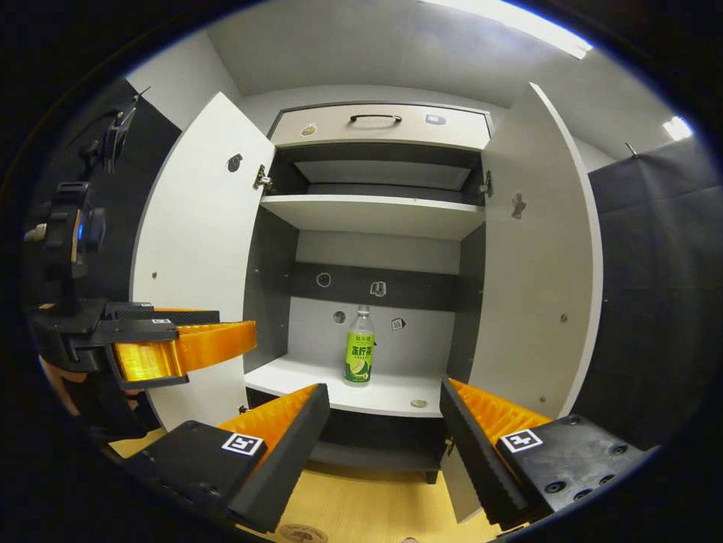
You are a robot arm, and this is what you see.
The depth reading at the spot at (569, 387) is 12.2 cm.
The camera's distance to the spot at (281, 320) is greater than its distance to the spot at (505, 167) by 31.5 cm.
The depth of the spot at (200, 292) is 31.9 cm.
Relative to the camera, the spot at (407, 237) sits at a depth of 62.9 cm.
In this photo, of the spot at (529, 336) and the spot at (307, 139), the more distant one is the spot at (307, 139).
